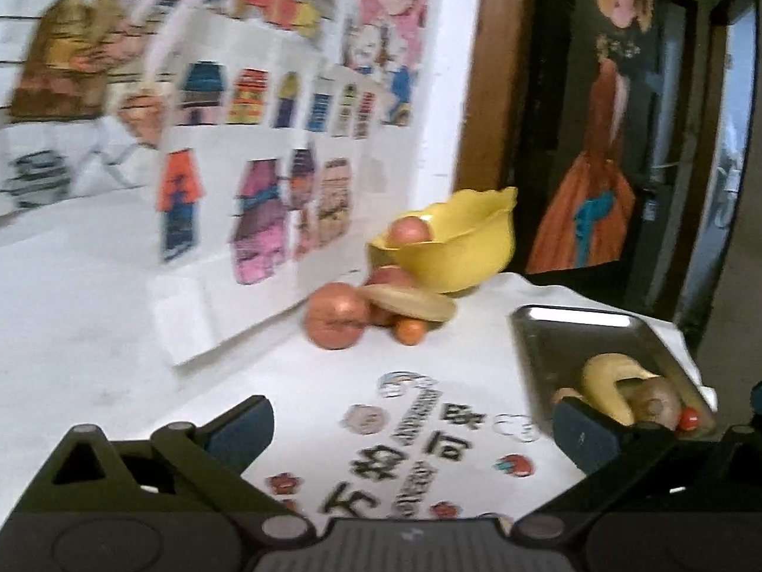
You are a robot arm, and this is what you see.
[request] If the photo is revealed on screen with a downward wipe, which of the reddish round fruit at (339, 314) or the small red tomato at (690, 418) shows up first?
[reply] the reddish round fruit
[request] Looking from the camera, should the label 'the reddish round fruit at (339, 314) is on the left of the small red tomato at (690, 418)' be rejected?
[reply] no
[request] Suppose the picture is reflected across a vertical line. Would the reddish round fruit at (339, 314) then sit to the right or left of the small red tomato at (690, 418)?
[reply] right
